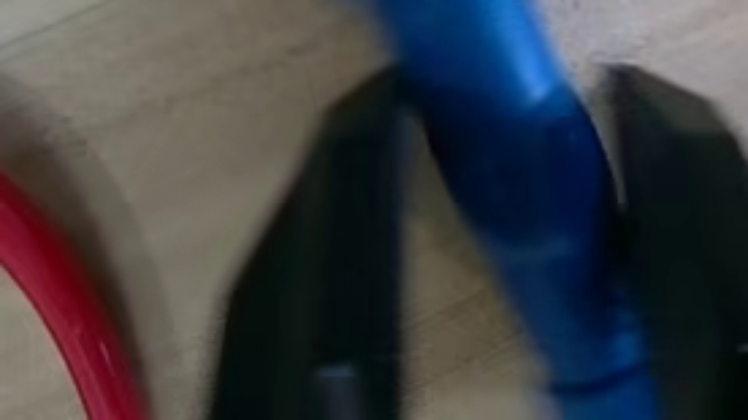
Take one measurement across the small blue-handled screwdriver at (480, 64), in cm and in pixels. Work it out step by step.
True size ≈ 1.7 cm
Opposite edges: (414, 98), (545, 33)
Size in the image = √((545 − 414)² + (98 − 33)²) = 146 px
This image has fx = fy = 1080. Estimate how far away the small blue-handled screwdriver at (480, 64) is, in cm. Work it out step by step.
Distance = focal length × true size ÷ size in the image = 1080 × 1.7 ÷ 146 = 12.6 cm
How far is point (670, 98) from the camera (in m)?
0.127
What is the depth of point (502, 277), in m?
0.131
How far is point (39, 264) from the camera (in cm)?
13.6
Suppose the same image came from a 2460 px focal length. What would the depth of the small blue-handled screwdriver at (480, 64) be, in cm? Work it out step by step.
Distance = focal length × true size ÷ size in the image = 2460 × 1.7 ÷ 146 = 28.6 cm
